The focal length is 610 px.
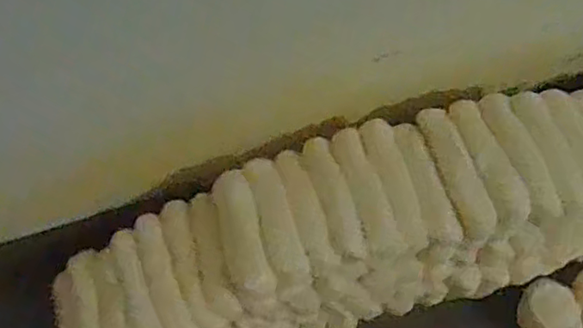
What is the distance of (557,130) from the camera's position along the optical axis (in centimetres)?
51.3

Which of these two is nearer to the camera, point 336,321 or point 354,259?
point 354,259

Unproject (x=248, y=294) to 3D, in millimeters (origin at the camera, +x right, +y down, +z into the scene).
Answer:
(-34, 104, 490)

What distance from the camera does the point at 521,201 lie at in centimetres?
48.2

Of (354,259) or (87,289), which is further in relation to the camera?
(87,289)

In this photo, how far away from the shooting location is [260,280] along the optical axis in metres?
0.485

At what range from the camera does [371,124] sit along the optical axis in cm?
54.4

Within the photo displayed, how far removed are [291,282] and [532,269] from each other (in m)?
0.237

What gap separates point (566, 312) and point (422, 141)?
0.215 metres

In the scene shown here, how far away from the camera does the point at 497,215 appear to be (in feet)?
1.599

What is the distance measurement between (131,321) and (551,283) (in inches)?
15.09

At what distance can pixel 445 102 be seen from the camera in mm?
548

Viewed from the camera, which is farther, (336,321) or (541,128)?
(336,321)

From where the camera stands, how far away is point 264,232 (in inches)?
19.48

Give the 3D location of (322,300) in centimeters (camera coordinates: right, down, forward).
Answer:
(2.6, 11.8, 53.0)

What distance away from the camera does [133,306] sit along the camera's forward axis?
1.721ft

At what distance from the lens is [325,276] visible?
499mm

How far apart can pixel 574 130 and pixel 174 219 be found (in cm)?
35.2

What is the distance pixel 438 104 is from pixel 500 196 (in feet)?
0.353

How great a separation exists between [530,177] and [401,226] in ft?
0.372

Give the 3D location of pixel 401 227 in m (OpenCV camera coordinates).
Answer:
(0.087, 0.050, 0.484)
